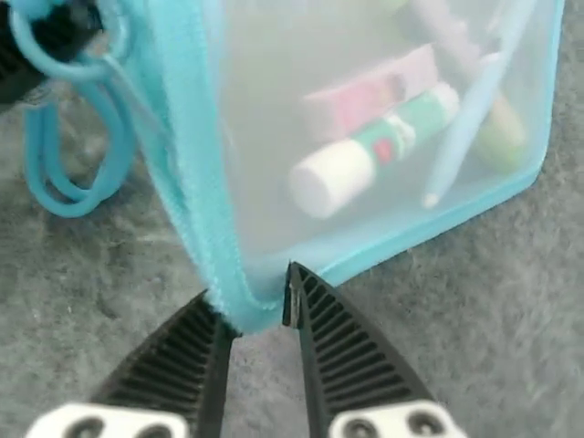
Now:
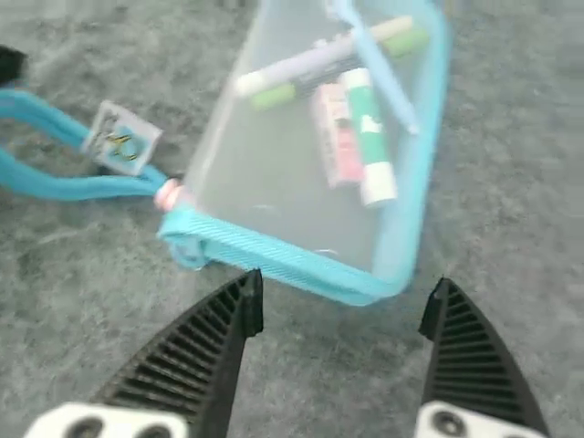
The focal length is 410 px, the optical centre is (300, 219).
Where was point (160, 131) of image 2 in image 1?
moved
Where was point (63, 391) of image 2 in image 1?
hidden
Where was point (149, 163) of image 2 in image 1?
moved
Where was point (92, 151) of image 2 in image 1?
moved
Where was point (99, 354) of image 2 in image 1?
hidden
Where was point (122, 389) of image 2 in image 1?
on the gripper
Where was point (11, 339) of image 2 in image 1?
[84, 329]
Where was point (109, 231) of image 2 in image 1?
hidden
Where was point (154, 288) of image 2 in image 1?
hidden
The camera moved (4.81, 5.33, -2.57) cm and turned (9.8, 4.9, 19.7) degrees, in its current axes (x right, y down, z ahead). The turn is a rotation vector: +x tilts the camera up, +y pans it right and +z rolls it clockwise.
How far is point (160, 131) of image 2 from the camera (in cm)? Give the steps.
Same point in image 1: it moved, so can't triangulate
Depth by eye ≈ 22.5 cm
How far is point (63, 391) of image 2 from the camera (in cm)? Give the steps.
Same point in image 1: hidden, so can't triangulate
Depth by eye ≈ 18.1 cm
